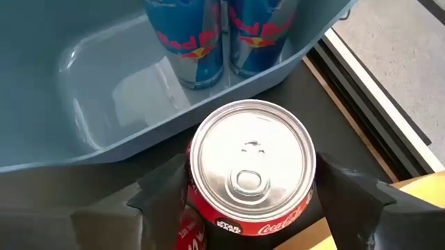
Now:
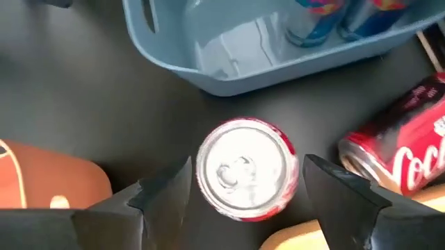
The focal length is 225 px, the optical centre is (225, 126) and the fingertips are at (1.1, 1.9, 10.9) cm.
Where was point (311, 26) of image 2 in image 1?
[193, 69]
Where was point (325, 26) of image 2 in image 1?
[211, 65]
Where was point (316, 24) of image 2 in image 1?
[197, 68]
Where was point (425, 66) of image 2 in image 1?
[318, 87]
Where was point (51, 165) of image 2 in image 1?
out of view
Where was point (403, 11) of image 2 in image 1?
[282, 40]
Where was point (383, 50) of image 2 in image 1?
[280, 78]
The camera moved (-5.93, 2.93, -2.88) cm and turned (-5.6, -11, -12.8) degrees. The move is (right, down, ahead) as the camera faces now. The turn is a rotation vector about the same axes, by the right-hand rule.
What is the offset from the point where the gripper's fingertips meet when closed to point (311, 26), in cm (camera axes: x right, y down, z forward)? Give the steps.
In image 1: (193, 69)
Lens distortion: small
Without the rotation = (193, 69) rotated by (5.6, 11, 12.8) degrees = (252, 44)
Parallax in x = 252 - 311 = -59 px
Pixels from centre = 252 - 225 = 27 px
Depth = (focal length * move right - pixels from centre * move ahead) / parallax = (225 * (-5.93) - 27 * (-2.88)) / (-59) = (-1334.25 - (-77.76)) / (-59) = -1256.49 / (-59) = 21.3 cm
Right of the camera = (x - centre x) * depth / focal length = (311 - 225) * 21.3 / 225 = 8.1 cm
Down from the camera = (y - centre y) * depth / focal length = (26 - 126) * 21.3 / 225 = -9.5 cm
Offset = (right, down, depth) - fingertips = (8.1, -9.5, 21.3) - (1.1, 1.9, 10.9) = (7.0, -11.4, 10.4) cm
Between the fingers? no
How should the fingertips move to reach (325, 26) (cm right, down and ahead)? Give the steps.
In image 1: (211, 65)
Lens distortion: small
Without the rotation = (211, 65) rotated by (5.6, 11, 12.8) degrees = (271, 43)
Parallax in x = 271 - 325 = -54 px
Pixels from centre = 271 - 225 = 46 px
Depth = (focal length * move right - pixels from centre * move ahead) / parallax = (225 * (-5.93) - 46 * (-2.88)) / (-54) = (-1334.25 - (-132.48)) / (-54) = -1201.77 / (-54) = 22.3 cm
Right of the camera = (x - centre x) * depth / focal length = (325 - 225) * 22.3 / 225 = 9.9 cm
Down from the camera = (y - centre y) * depth / focal length = (26 - 126) * 22.3 / 225 = -9.9 cm
Offset = (right, down, depth) - fingertips = (9.9, -9.9, 22.3) - (1.1, 1.9, 10.9) = (8.8, -11.8, 11.4) cm
Between the fingers? no
